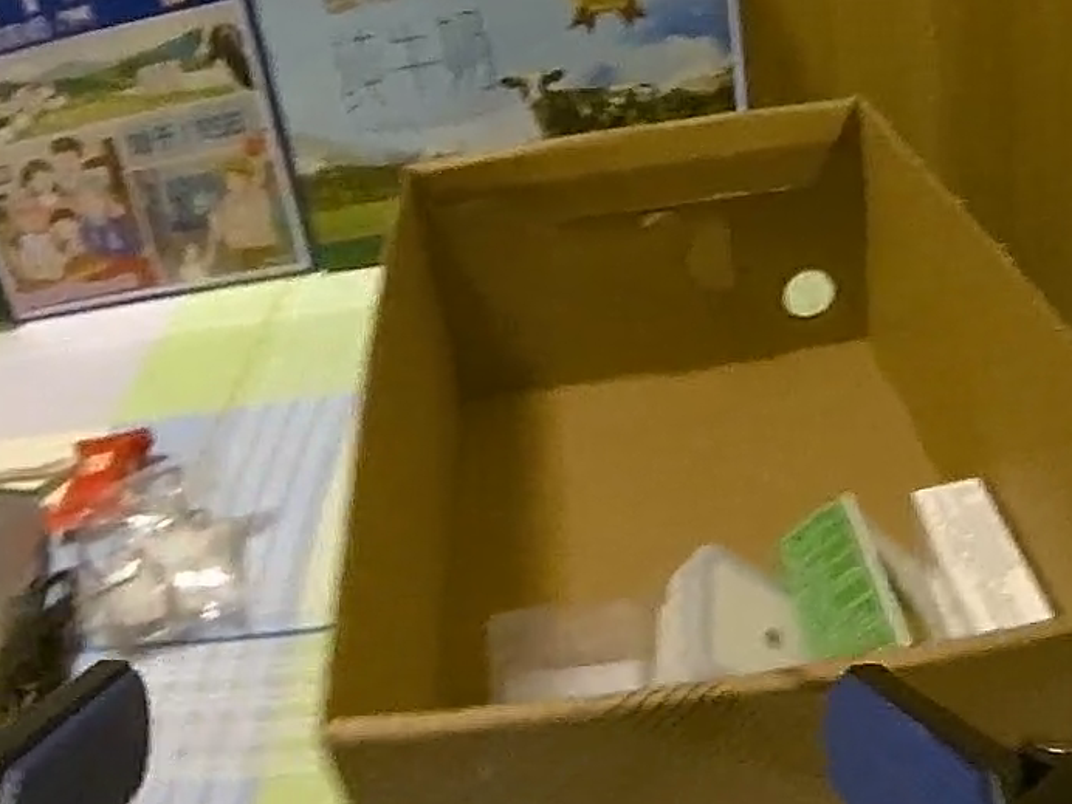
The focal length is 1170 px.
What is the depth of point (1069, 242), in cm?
87.3
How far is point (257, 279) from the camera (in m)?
0.74
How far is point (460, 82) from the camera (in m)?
0.66
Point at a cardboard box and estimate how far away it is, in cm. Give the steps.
Pixel: (504, 24)
Edges: (283, 113), (733, 3)
Span in pixels = sqrt((733 - 283)^2 + (113 - 3)^2) = 463 px
Actual span: about 27.3 cm
Distance = focal length * actual span / span in pixels = 1170 * 27.3 / 463 = 69.0 cm
